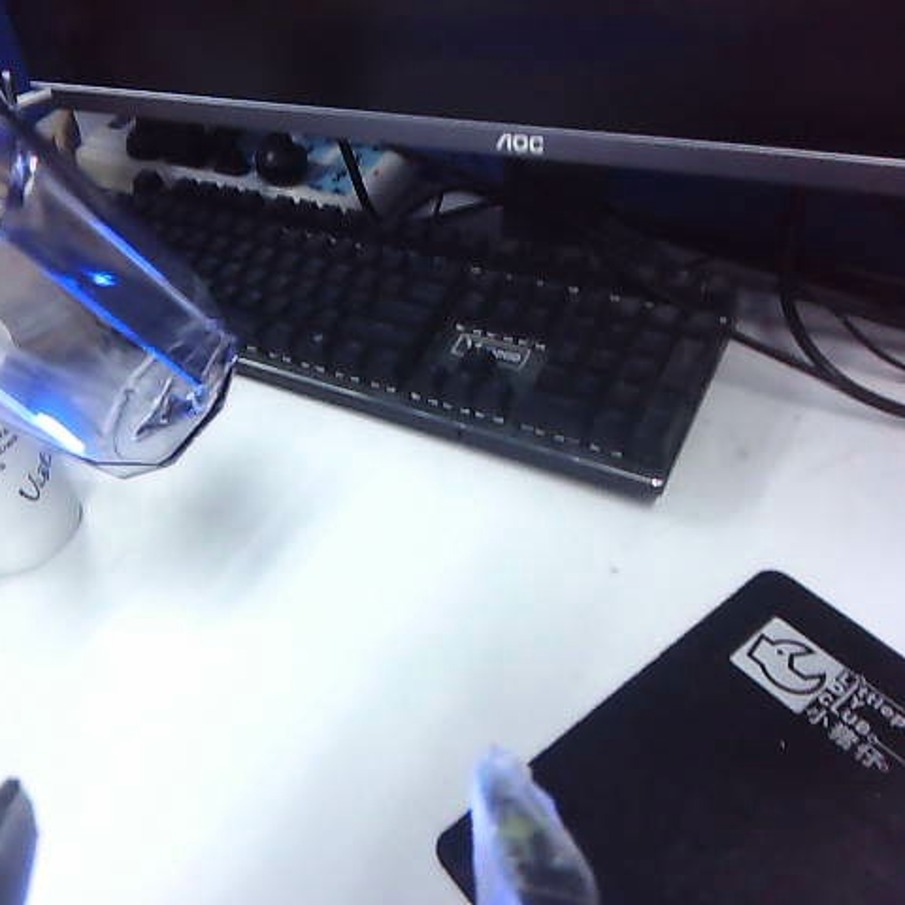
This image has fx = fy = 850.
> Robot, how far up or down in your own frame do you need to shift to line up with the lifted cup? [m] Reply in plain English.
0.002 m up in the wrist view.
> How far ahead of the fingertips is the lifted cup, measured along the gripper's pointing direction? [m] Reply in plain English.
It's 0.130 m.
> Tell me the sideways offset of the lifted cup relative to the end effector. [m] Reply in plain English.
Looks like 0.064 m left.
